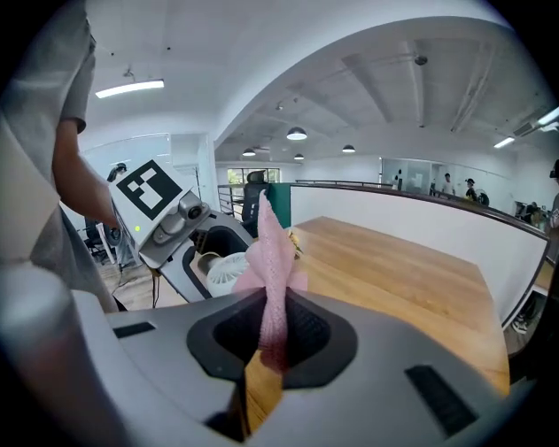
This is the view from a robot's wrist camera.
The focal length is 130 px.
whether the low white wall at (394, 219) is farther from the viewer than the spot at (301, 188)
No.
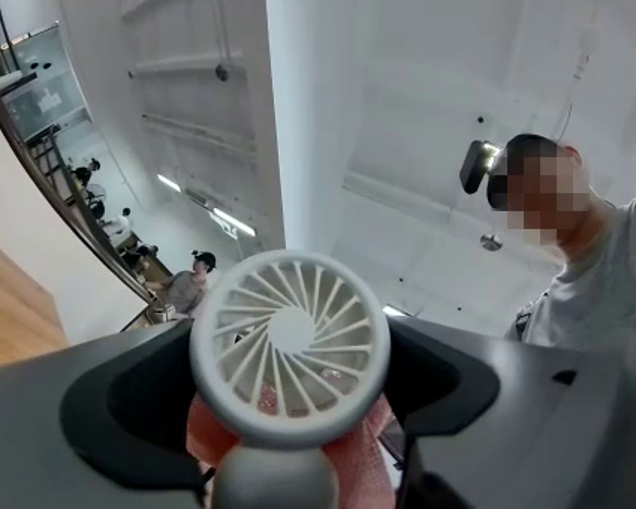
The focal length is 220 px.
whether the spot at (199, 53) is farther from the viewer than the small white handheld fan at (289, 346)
Yes.
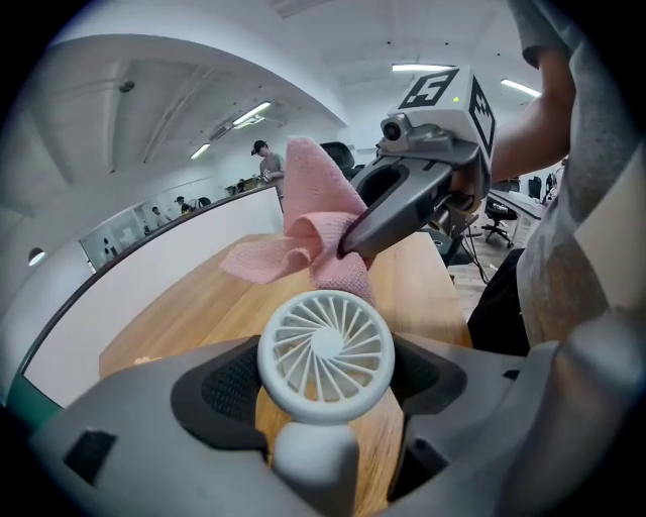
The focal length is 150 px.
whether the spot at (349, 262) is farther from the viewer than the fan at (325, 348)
Yes.
